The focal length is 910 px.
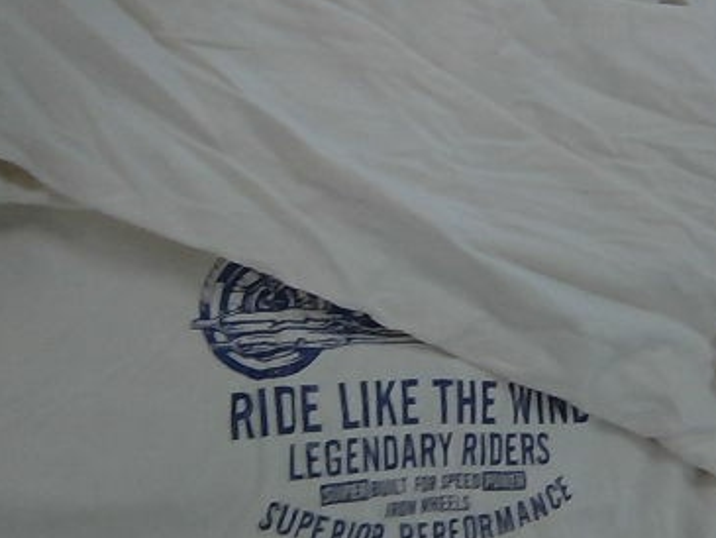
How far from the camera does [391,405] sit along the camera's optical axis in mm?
347

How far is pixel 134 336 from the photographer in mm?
316

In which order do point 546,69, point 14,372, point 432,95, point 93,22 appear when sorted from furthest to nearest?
point 546,69, point 432,95, point 93,22, point 14,372

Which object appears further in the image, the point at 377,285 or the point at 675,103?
the point at 675,103

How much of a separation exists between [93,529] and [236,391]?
2.42 inches

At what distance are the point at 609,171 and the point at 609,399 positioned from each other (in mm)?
102

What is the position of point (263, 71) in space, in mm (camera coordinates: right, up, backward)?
(-36, 76, -349)

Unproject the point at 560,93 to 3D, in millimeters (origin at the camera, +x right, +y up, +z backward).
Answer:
(91, 79, -400)

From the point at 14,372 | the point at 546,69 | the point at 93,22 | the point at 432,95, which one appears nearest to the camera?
the point at 14,372

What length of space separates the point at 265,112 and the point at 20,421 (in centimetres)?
13.4

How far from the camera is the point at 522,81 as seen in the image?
0.394 metres

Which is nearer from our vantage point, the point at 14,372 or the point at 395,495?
the point at 14,372

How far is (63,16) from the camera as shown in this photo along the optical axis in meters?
0.322

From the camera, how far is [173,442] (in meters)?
0.314

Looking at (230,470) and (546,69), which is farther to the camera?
(546,69)

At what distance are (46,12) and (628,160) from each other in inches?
9.94

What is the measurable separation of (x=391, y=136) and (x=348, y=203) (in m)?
0.038

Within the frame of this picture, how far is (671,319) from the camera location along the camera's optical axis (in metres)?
0.405

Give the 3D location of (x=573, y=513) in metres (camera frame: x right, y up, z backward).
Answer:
(0.087, -0.099, -0.372)

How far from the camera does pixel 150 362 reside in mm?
316

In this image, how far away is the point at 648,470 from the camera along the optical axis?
39.1cm

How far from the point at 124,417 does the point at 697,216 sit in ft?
0.887

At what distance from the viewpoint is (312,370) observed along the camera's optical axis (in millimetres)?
338
